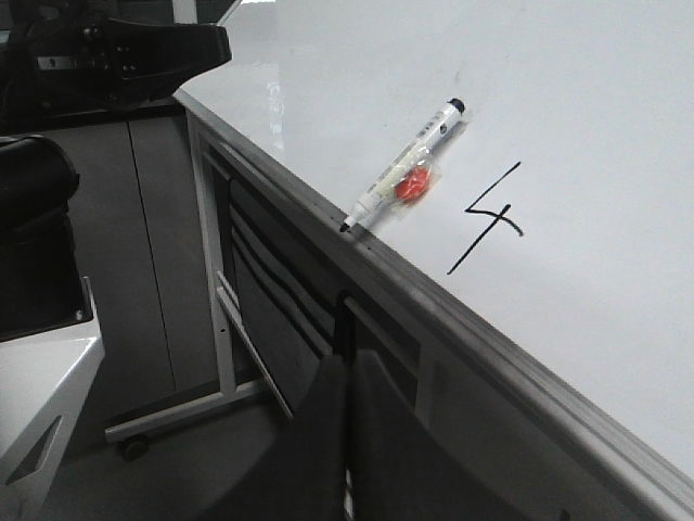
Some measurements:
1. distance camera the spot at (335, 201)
About 45.9 centimetres.
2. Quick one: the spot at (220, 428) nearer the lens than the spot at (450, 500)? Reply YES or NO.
NO.
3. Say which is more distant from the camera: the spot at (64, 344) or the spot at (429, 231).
The spot at (64, 344).
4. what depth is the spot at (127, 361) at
About 121.1 centimetres.
